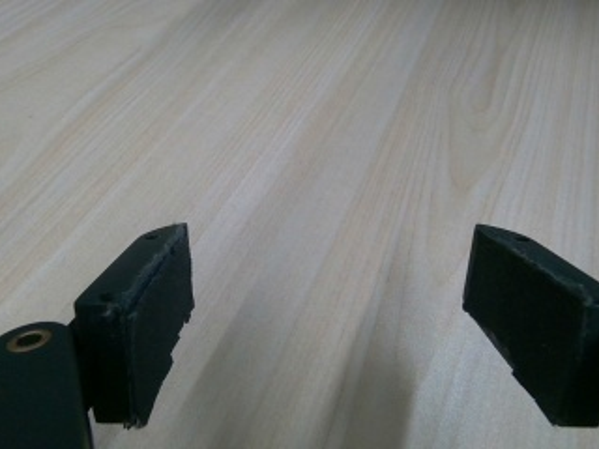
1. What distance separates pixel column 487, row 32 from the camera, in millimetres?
227
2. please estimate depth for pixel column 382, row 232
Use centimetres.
14.9
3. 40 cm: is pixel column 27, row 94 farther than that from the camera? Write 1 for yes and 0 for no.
0
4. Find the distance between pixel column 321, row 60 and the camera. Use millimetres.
202
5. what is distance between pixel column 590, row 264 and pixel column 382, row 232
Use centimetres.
7.7
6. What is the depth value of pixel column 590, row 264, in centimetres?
14.8
